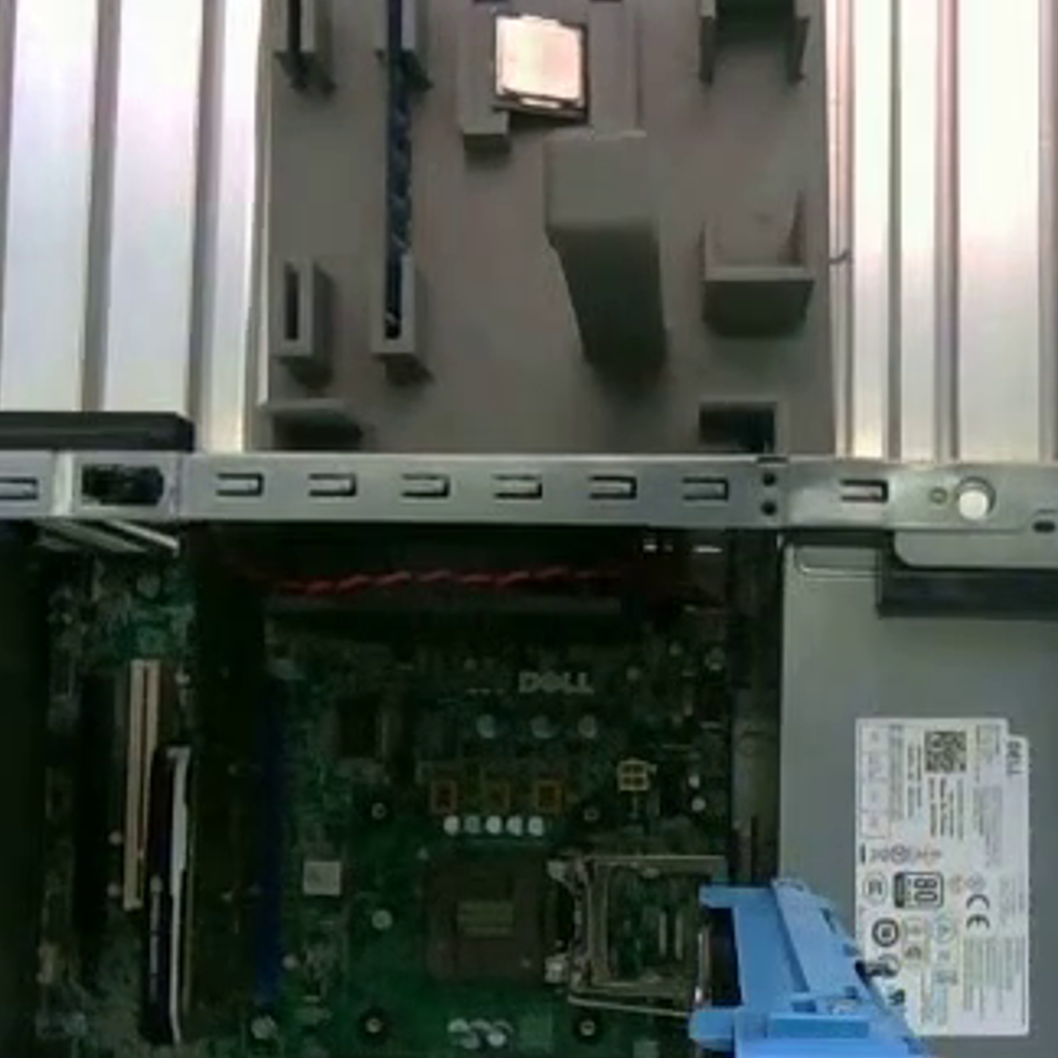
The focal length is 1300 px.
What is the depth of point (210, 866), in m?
0.397
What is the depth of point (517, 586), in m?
0.316
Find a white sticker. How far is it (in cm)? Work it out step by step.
Pixel: (942, 866)
Opposite edges: (942, 720), (942, 1036)
Size in the image = 1036 − 720 = 316 px
Physical size ≈ 7.7 cm
Depth = focal length × physical size ÷ size in the image = 1300 × 7.7 ÷ 316 = 31.7 cm
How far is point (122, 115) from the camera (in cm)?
48.8
